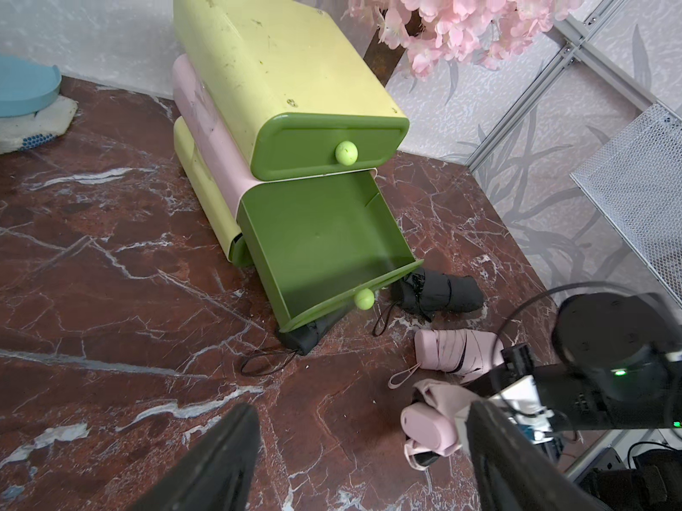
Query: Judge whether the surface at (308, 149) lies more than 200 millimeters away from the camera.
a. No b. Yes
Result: b
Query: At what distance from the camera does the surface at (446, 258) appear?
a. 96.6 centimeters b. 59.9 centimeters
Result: b
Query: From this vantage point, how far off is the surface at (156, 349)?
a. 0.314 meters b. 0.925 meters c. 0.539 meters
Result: a
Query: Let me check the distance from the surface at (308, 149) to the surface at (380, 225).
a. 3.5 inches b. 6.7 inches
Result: b
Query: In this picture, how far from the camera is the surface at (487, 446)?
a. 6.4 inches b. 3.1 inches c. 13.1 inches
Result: b
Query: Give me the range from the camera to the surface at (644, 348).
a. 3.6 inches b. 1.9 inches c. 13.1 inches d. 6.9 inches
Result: d
